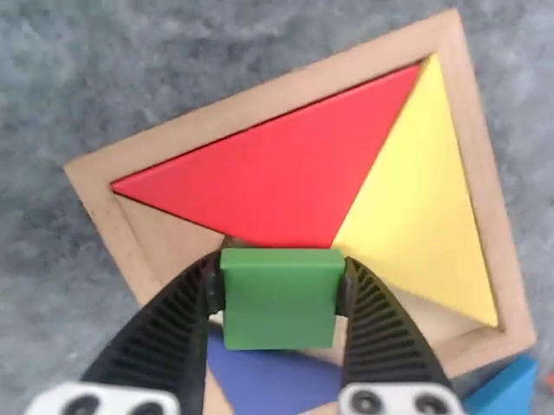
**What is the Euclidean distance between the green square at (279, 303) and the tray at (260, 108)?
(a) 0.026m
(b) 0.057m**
b

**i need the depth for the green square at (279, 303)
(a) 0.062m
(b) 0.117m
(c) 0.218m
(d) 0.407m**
b

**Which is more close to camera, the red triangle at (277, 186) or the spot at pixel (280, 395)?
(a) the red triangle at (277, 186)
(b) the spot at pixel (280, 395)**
a

